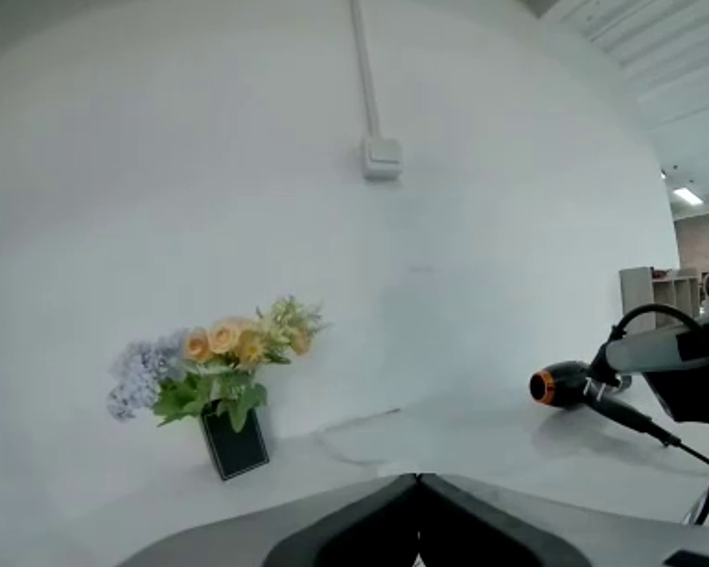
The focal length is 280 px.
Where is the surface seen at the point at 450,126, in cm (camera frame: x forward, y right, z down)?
(75.3, 25.6, -47.1)

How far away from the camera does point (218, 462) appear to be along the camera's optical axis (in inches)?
15.48

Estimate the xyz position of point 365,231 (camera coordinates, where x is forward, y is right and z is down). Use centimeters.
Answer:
(65.0, 2.4, -12.1)

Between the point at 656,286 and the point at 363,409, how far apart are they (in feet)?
4.741

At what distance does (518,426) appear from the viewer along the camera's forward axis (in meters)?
0.396

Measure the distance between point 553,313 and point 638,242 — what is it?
80.7 centimetres

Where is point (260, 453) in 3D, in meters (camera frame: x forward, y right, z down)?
(0.435, -0.179, 0.291)

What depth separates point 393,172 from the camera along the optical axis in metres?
0.655

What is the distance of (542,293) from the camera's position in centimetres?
73.7

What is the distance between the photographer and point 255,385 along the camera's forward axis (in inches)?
15.65

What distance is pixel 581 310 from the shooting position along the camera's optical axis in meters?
0.770

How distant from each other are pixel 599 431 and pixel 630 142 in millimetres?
1778

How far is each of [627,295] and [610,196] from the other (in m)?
0.457

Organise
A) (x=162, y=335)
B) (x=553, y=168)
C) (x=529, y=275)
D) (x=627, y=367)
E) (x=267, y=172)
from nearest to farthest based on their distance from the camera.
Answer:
(x=627, y=367)
(x=162, y=335)
(x=267, y=172)
(x=529, y=275)
(x=553, y=168)

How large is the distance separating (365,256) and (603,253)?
96.4cm

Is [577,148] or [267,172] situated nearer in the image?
[267,172]

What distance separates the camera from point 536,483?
0.777 feet

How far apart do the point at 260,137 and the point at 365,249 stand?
359 millimetres

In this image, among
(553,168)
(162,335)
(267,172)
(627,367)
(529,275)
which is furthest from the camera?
(553,168)

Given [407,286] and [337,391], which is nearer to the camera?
[337,391]

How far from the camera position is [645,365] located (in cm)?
12.0

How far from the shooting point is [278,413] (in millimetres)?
551

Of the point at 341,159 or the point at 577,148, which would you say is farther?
the point at 577,148
